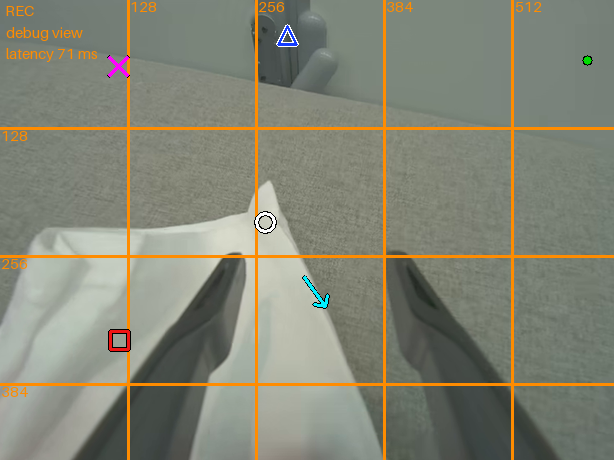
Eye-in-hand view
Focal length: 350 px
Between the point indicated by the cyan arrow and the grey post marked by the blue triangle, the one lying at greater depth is the grey post marked by the blue triangle.
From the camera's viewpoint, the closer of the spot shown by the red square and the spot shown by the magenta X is the spot shown by the red square.
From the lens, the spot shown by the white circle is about 0.160 m away.
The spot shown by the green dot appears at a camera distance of 0.408 m.
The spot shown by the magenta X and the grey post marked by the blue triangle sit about 0.325 m from each other.
